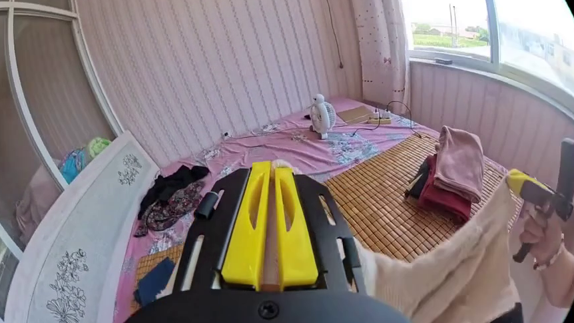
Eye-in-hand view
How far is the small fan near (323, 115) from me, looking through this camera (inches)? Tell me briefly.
Along the camera's viewing axis, the small fan near (323, 115) is 57.2 in out.
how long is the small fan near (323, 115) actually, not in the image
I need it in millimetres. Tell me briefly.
From one end to the other, the small fan near (323, 115) is roughly 361 mm.
